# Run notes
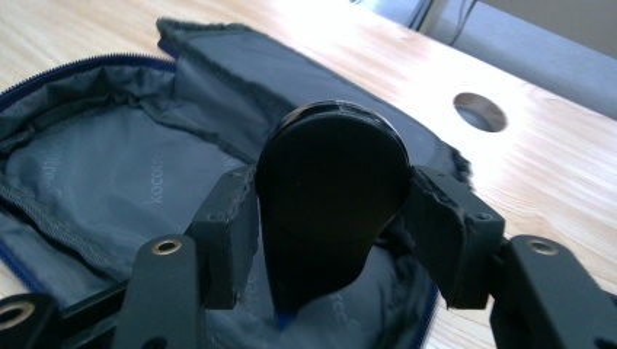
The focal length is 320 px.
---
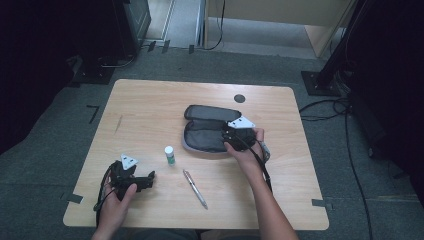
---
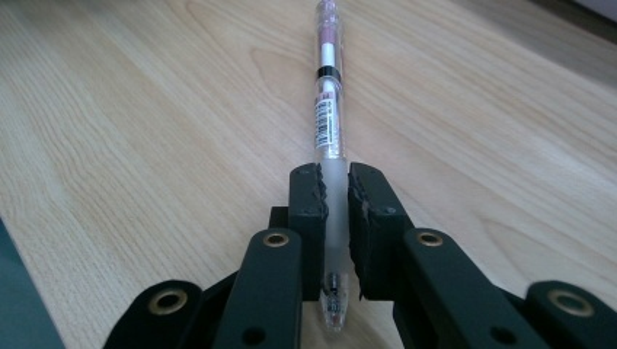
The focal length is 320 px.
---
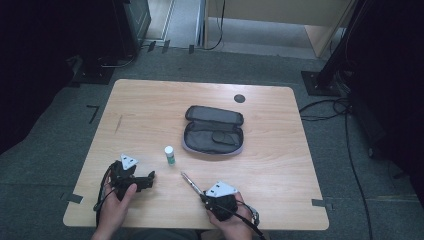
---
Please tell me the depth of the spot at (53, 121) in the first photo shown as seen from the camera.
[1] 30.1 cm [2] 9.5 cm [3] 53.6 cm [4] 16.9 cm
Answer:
4
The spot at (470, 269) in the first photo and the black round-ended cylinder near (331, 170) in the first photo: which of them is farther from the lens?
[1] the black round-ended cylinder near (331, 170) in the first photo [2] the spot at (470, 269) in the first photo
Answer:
1
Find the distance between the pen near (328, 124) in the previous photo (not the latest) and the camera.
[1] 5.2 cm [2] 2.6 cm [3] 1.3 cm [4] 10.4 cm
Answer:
4
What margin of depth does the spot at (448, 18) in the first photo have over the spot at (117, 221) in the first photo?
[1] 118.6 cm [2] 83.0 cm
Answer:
1
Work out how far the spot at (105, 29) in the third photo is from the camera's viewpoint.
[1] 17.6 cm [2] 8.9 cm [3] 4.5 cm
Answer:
1
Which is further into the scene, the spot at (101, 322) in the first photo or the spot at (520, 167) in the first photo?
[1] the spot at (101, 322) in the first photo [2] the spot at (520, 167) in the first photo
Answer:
2
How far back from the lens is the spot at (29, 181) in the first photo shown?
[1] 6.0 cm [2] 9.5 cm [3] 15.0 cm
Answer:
3
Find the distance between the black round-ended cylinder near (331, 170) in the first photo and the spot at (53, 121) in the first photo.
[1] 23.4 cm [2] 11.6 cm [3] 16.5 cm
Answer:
3
